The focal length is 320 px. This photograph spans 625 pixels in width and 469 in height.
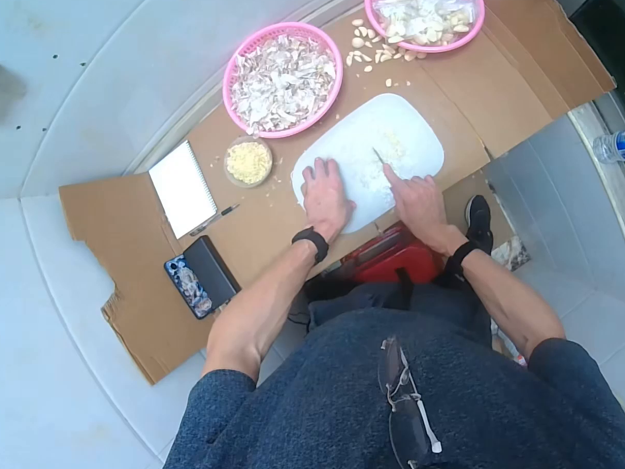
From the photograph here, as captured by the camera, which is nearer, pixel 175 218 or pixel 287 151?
pixel 287 151

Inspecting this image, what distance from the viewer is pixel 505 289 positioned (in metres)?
0.401

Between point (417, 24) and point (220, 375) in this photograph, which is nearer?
point (220, 375)

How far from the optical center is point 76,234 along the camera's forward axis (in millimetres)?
526

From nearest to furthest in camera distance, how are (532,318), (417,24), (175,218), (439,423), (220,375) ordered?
(439,423)
(220,375)
(532,318)
(417,24)
(175,218)

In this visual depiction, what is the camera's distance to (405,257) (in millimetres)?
967

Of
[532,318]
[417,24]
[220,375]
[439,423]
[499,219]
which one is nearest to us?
[439,423]

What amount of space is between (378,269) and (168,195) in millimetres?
660

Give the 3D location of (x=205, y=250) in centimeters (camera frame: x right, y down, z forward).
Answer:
(-25.1, 3.4, 71.5)

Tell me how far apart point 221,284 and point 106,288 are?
0.885ft

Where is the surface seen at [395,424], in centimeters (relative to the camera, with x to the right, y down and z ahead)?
(5.6, 13.3, 18.7)

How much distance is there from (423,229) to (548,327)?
11.11 inches

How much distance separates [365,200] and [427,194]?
5.62 inches

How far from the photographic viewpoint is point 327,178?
589mm

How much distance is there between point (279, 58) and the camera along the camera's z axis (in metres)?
0.578

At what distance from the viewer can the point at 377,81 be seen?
61.9 cm

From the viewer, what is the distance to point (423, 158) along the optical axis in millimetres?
606

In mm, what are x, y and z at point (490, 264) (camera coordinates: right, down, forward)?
(279, 44, 440)

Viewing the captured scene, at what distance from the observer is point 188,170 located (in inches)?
28.72

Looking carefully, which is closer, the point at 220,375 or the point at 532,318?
the point at 220,375

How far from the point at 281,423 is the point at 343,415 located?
56mm

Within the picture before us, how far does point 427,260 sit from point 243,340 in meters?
0.721

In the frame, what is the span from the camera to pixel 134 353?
0.523 meters
